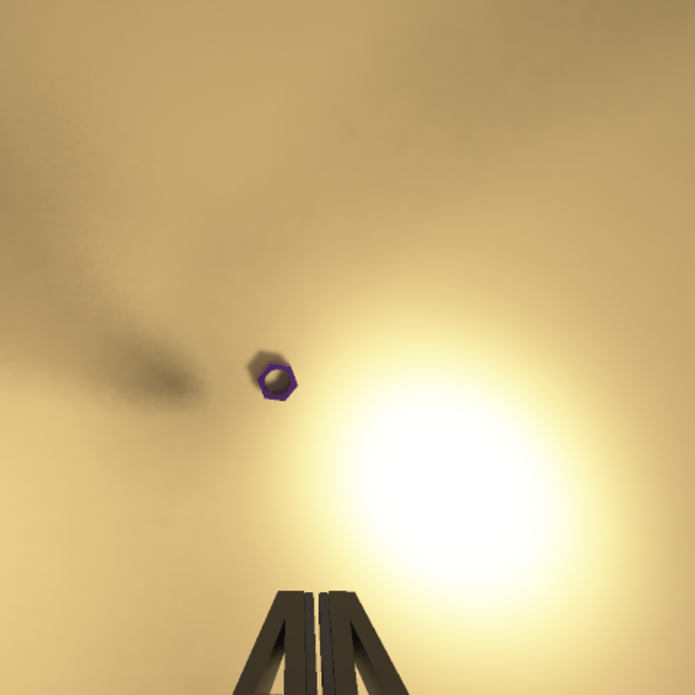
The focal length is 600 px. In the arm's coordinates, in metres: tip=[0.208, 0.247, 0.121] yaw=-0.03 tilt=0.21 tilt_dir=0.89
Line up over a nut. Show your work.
Nut: at (280, 393)
Where the gripper would land: (283, 484)
Gap right in the image ≈ -0.001 m
Gap up in the image ≈ 0.028 m
Image right, in the arm's axes = (cos(yaw), sin(yaw)) = (cos(-0.03), sin(-0.03)) = (1.000, -0.030)
Image up, in the arm's axes = (-sin(yaw), cos(yaw)) = (0.030, 1.000)
Move = gap right · image right + gap up · image up = -0.001 · (1.000, -0.030) + 0.028 · (0.030, 1.000) = (0.000, 0.028) m
Goal = tip + move = (0.208, 0.247) + (0.000, 0.028) = (0.208, 0.275) m
Length of the move = √(0.000² + 0.028²) = 0.028 m
Already lined up (within 0.02 m)? 0.028 ≥ 0.02, so no
